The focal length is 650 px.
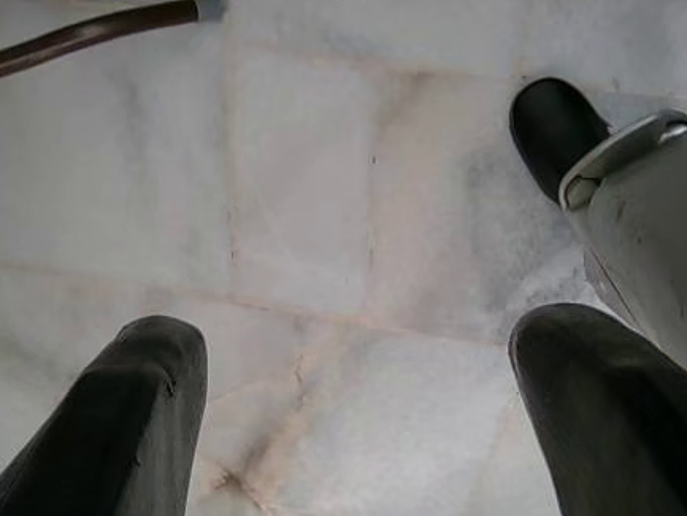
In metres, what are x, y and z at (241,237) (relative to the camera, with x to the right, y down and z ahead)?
(-0.106, -0.022, 0.680)

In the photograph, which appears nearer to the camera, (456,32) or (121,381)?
(121,381)

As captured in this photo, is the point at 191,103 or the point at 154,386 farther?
the point at 191,103

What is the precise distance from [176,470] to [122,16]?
22.50 inches

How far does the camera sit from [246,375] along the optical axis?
0.710 meters

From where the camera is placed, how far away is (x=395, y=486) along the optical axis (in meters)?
0.706

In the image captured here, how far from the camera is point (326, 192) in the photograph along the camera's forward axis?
0.655 metres

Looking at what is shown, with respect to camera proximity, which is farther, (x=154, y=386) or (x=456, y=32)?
(x=456, y=32)

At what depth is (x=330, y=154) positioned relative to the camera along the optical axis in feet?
2.125

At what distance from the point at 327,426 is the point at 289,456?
0.061 metres

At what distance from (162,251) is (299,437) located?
25.4 centimetres

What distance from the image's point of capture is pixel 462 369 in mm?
667

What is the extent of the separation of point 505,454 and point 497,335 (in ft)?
0.433

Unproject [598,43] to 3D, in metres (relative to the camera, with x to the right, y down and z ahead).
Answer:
(0.223, -0.187, 0.584)

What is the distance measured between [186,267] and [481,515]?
0.420 metres

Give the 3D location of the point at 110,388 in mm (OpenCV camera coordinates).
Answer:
(-26, 14, 71)

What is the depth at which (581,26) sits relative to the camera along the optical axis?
584 mm

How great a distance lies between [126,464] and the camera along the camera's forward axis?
62mm

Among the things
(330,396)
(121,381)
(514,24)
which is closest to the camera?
(121,381)

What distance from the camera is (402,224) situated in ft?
2.126

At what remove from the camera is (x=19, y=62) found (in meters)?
0.560

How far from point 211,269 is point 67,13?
299mm

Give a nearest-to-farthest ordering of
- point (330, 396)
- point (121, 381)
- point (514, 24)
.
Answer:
point (121, 381) → point (514, 24) → point (330, 396)
